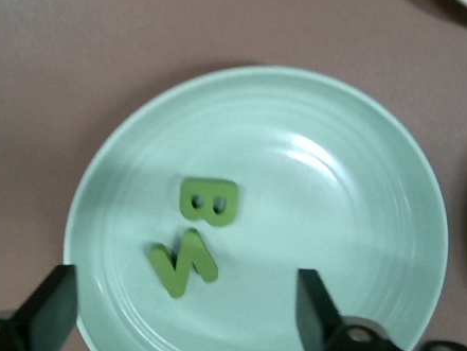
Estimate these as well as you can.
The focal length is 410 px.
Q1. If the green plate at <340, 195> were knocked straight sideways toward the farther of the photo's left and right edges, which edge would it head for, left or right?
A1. Left

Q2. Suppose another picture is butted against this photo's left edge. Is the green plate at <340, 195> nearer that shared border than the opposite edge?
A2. No

